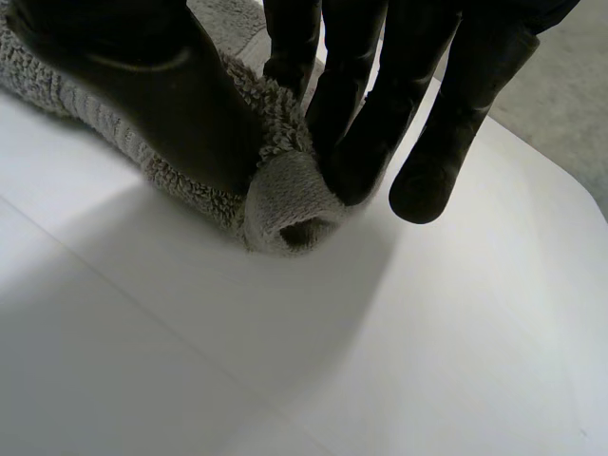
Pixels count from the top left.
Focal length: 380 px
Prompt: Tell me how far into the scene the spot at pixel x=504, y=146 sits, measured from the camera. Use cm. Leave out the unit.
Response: 44.3

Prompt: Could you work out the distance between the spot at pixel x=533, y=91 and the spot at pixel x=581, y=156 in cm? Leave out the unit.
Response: 11.0

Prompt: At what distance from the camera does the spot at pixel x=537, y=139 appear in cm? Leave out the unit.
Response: 51.0

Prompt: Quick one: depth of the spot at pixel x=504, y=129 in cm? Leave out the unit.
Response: 47.5

